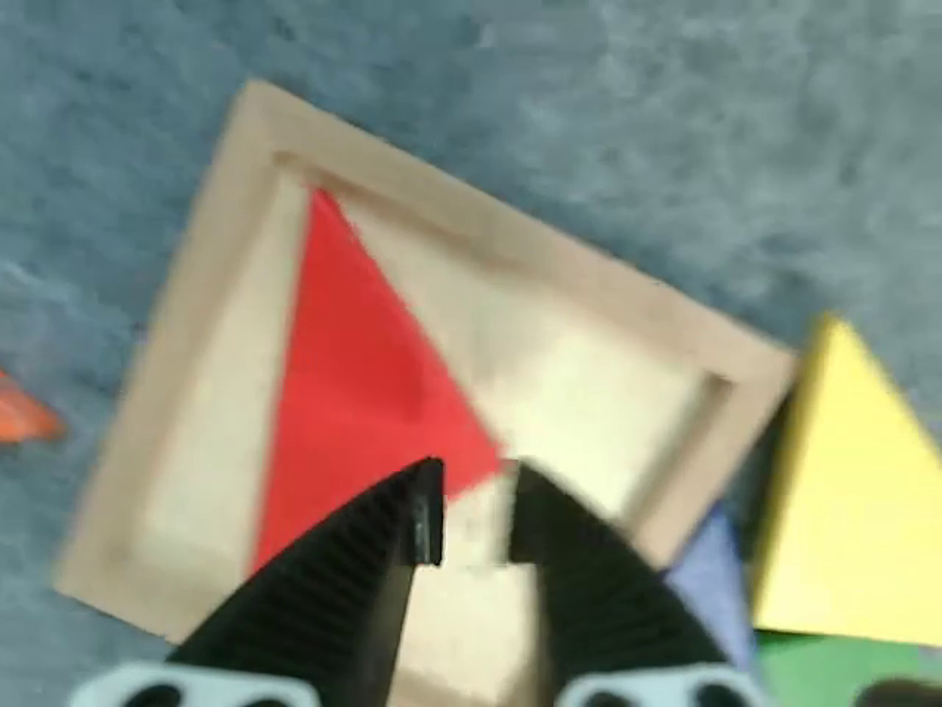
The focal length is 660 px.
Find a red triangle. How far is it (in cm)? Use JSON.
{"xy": [370, 399], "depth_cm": 13.9}
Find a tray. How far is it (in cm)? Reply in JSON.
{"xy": [501, 243], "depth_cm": 12.8}
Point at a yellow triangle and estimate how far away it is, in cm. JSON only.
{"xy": [847, 488], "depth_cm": 13.1}
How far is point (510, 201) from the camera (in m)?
0.135
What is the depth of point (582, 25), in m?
0.127
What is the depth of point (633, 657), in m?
0.080
